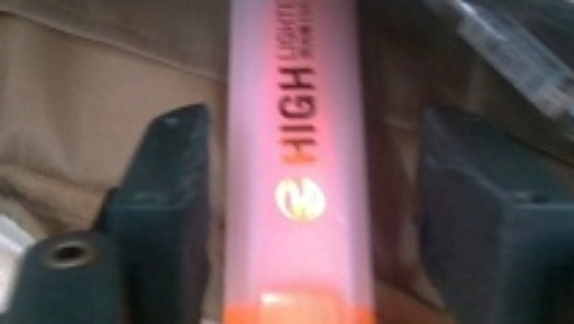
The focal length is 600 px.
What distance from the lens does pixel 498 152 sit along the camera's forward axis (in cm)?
8.1

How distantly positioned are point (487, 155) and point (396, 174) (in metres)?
0.038

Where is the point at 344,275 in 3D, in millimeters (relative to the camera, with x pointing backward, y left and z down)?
(-82, -8, 15)

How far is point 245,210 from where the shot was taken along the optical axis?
85 mm

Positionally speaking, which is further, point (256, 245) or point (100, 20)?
point (100, 20)

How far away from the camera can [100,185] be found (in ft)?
0.390

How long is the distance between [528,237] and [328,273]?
0.026m

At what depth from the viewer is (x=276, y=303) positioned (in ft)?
0.263

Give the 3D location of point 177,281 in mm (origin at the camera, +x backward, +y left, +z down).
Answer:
(-72, 13, 14)

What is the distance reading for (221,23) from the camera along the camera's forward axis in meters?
0.128

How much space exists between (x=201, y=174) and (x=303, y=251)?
0.017 meters

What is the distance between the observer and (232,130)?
0.090m

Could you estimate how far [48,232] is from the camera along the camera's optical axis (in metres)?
0.113

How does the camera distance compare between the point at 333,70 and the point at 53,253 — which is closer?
the point at 53,253

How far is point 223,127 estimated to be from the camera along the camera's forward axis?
0.114 m

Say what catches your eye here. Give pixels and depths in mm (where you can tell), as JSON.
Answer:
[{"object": "orange highlighter", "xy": [295, 201], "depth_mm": 85}, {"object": "clear pen", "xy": [517, 70]}]
